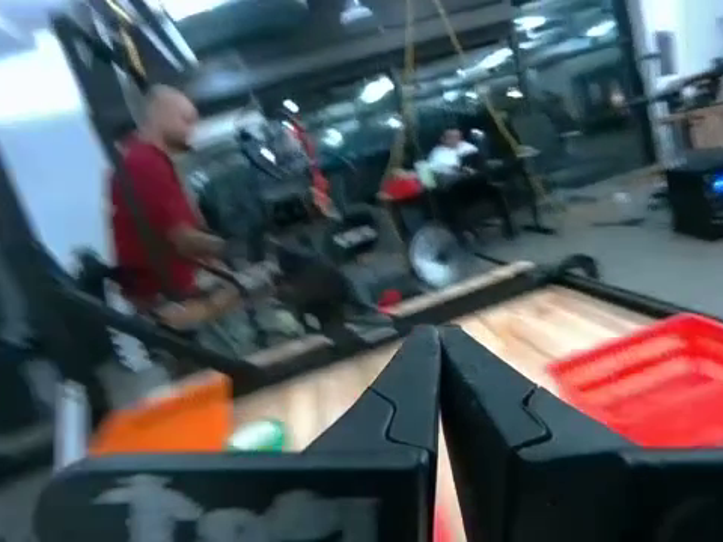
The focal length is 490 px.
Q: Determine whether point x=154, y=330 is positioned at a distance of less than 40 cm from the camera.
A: No
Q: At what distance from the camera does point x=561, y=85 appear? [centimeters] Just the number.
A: 443.0
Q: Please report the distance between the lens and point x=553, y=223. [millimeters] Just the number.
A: 4672
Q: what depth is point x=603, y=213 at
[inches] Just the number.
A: 175.4
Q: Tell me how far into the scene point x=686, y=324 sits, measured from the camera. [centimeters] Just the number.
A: 42.8
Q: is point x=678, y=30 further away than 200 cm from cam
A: Yes
